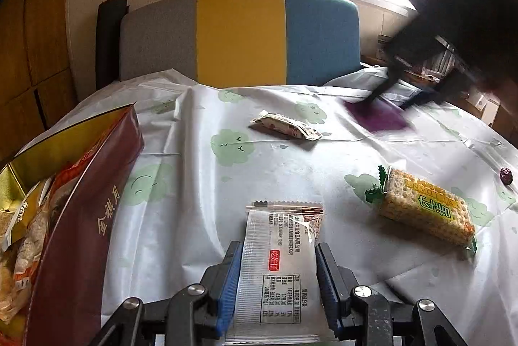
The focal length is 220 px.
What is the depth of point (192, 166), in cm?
17.8
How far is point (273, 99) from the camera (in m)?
0.317
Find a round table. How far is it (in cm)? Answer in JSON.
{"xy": [243, 170], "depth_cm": 18.4}
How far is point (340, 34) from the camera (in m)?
0.782
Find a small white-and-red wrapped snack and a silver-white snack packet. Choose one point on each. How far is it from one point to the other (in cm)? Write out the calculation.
Small white-and-red wrapped snack: pixel (285, 125), depth ≈ 23.3 cm
Silver-white snack packet: pixel (279, 224), depth ≈ 12.3 cm
Offset in the image plane ≈ 9.0 cm
Depth offset = 23.3 - 12.3 = 11.0 cm
Total distance = √(offset in the image plane² + depth offset²) = √(9.0² + 11.0²) = 14.2 cm
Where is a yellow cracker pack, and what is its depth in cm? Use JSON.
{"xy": [427, 209], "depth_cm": 13.1}
